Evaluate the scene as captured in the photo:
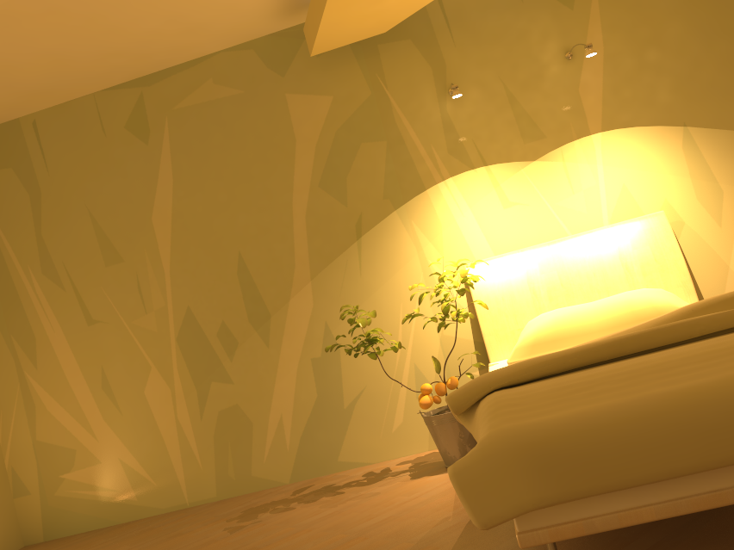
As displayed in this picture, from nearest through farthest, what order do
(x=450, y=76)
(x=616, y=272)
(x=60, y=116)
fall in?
(x=616, y=272), (x=450, y=76), (x=60, y=116)

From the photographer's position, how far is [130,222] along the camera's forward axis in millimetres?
4284

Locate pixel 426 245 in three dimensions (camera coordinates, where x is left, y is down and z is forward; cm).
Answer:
(-32, -15, 404)

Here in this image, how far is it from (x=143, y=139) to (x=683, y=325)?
3087 millimetres

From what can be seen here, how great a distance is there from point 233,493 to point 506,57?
2.76 meters

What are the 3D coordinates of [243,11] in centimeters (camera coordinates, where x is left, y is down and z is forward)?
(62, -132, 382)

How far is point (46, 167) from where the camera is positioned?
4.37 meters

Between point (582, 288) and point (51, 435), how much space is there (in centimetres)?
303

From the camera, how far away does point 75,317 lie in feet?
14.2

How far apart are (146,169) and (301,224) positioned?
95 centimetres

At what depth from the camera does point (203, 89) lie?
424cm

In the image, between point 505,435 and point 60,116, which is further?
point 60,116

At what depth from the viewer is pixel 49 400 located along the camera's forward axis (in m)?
4.34

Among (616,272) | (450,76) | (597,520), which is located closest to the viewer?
(597,520)

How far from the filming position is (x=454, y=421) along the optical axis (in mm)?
3410

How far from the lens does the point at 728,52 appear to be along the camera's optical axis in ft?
12.6

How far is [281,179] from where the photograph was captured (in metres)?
4.16

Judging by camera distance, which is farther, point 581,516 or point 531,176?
point 531,176

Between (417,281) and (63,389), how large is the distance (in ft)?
6.92

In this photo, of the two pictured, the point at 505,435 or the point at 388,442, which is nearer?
the point at 505,435

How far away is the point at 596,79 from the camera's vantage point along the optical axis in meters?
3.92

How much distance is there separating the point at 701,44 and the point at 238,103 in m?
2.42

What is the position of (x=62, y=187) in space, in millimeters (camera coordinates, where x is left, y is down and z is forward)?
(1746, -504, 4351)
